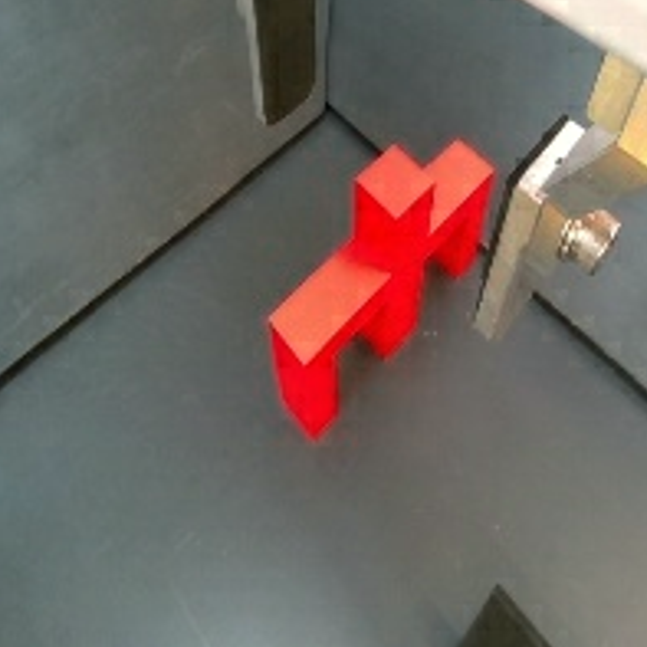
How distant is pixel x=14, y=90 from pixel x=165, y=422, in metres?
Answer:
That's roughly 0.181 m.
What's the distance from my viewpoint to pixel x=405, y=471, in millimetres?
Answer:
It's roughly 303 mm from the lens.
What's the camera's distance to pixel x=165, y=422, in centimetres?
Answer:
Estimated at 32.2 cm.
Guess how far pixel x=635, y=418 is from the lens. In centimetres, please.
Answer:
Its depth is about 30.9 cm.
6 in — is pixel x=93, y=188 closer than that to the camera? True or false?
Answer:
False.
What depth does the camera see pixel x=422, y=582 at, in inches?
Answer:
That's 10.8 in.
